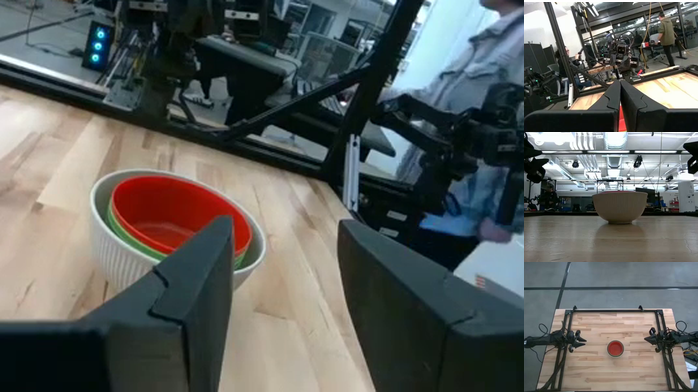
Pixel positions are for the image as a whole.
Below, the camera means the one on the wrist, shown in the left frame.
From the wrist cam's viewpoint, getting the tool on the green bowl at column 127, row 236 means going down.
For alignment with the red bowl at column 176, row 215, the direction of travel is left.
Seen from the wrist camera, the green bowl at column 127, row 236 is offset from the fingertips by 10 centimetres left.
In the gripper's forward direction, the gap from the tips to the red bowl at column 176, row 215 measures 27 centimetres.
